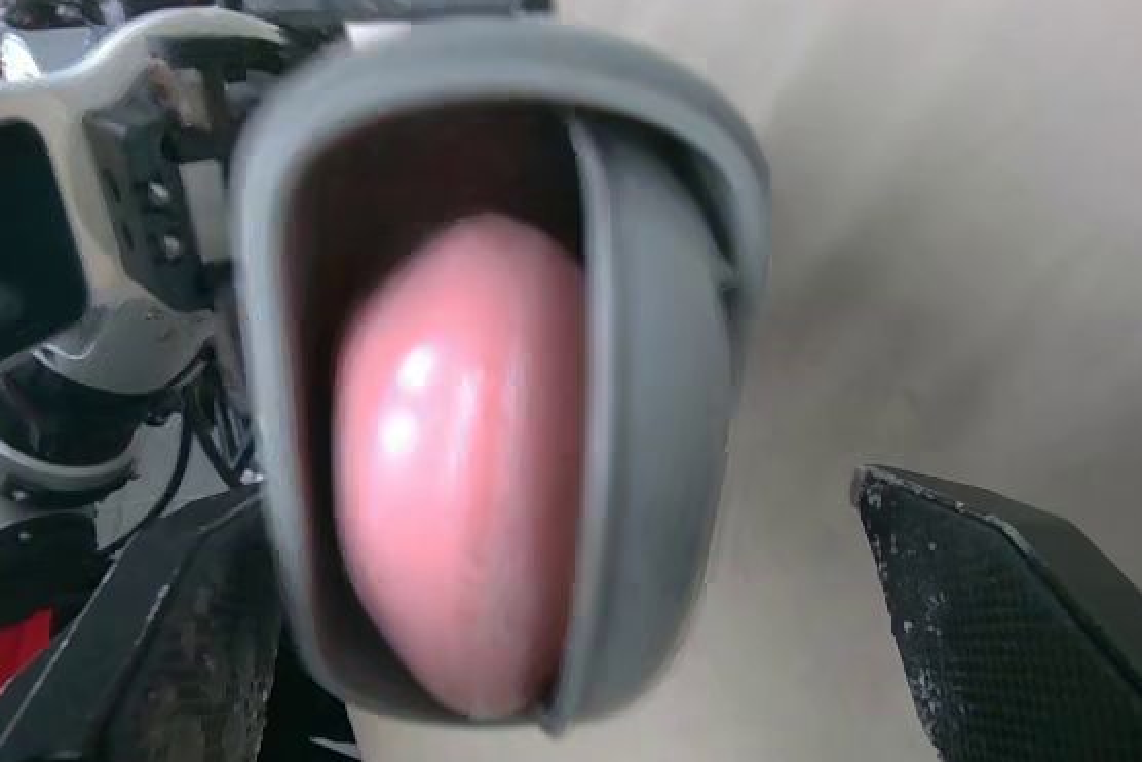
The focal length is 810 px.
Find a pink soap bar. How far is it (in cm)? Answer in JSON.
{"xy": [461, 356], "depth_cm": 5.9}
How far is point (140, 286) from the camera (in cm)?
16.0
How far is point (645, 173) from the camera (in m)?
0.062
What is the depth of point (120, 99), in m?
0.143
